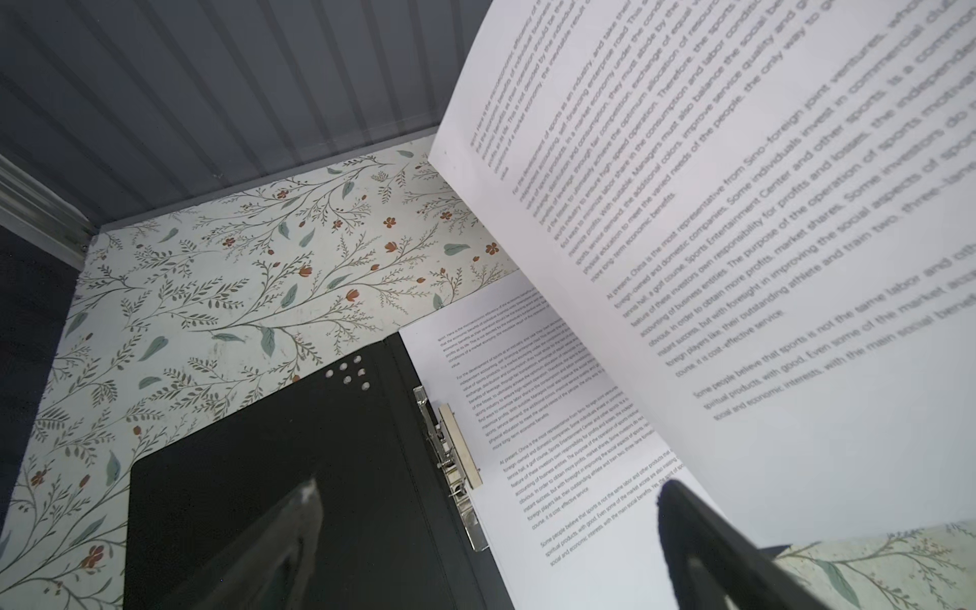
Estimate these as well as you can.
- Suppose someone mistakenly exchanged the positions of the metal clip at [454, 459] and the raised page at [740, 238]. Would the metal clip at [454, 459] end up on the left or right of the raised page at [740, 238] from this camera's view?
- right
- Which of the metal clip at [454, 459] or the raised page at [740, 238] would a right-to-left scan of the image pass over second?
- the metal clip
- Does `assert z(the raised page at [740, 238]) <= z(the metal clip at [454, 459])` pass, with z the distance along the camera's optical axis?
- yes
